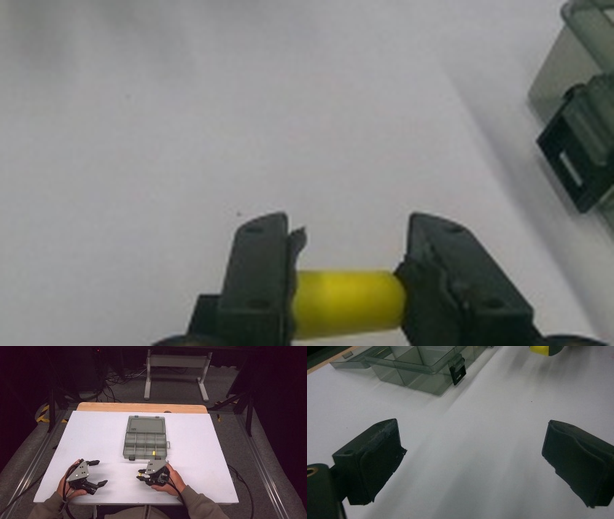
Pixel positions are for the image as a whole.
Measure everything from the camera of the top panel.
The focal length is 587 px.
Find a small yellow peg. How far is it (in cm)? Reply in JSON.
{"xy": [348, 303], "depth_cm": 9.7}
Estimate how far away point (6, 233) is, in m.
0.15
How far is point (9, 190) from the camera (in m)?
0.16
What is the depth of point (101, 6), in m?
0.21
